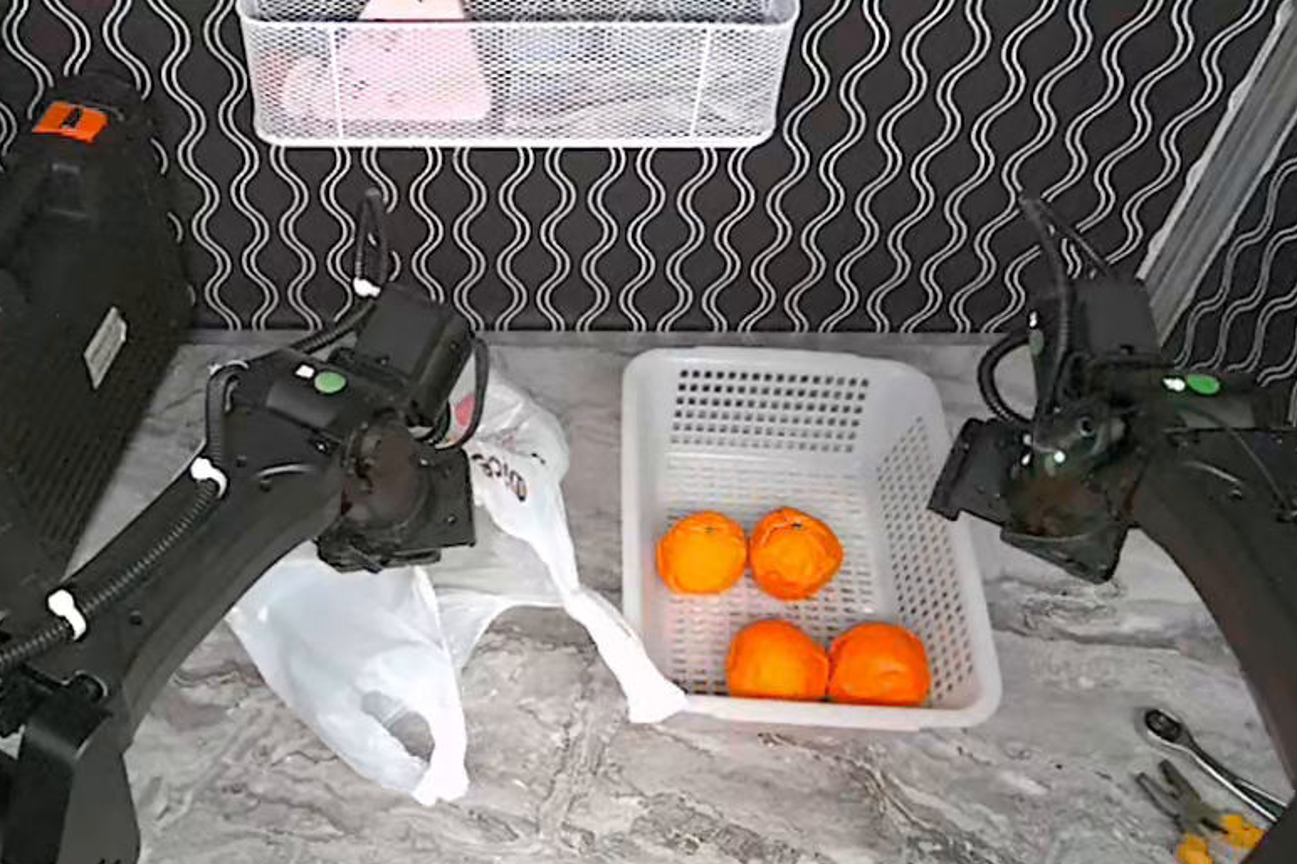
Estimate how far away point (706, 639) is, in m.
1.01
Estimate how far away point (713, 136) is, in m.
0.93
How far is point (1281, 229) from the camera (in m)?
1.05
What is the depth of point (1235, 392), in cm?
61.5
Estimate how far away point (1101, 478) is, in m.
0.63
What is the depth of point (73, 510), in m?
1.04
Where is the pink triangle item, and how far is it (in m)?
(412, 56), 0.880 m
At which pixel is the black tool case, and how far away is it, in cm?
(10, 392), 89.8 cm
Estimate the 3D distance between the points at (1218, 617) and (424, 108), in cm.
60.5
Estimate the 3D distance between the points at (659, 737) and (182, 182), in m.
0.64
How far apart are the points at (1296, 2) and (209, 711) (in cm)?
101.4
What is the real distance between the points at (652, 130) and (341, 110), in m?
0.23
